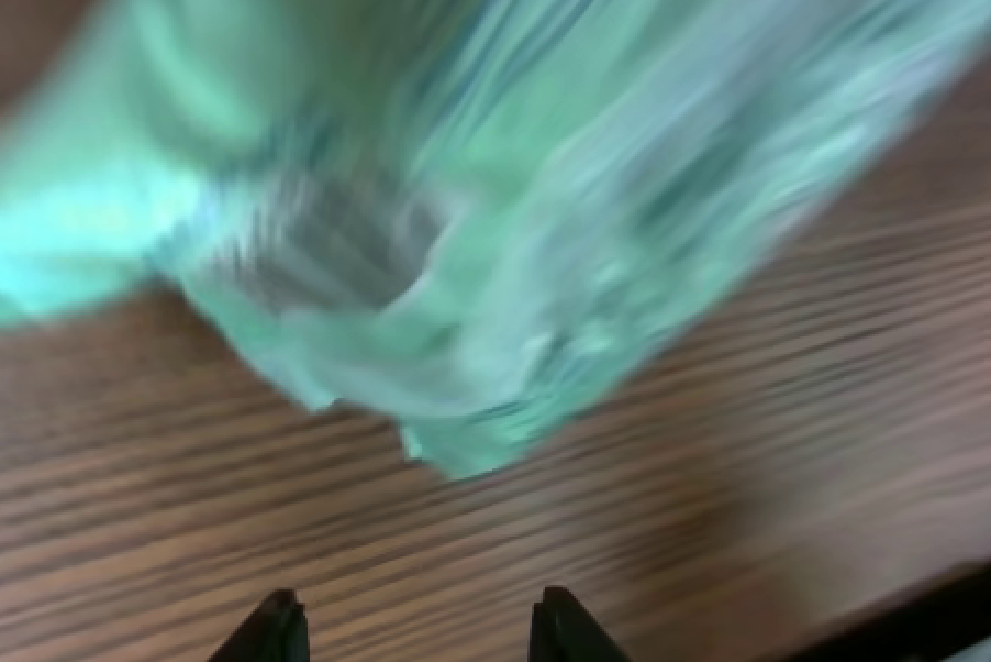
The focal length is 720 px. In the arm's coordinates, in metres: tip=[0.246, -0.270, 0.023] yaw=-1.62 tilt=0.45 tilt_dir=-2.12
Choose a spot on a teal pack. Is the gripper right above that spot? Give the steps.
Teal pack: pixel (453, 174)
Spot straight below the gripper: (337, 454)
Gap right in the image ≈ 0.019 m
Gap up in the image ≈ 0.047 m
Image right, in the arm's axes = (cos(yaw), sin(yaw)) = (cos(-1.62), sin(-1.62)) = (-0.049, -0.999)
Image up, in the arm's axes = (-sin(yaw), cos(yaw)) = (0.999, -0.049)
Move = gap right × image right + gap up × image up = 0.019 × (-0.049, -0.999) + 0.047 × (0.999, -0.049) = (0.046, -0.021) m
New position = tip + move = (0.246, -0.270) + (0.046, -0.021) = (0.292, -0.291) m
Distance to move = √(0.046² + (-0.021)²) = 0.051 m
Lined up (within 0.02 m)? 0.051 ≥ 0.02, so no
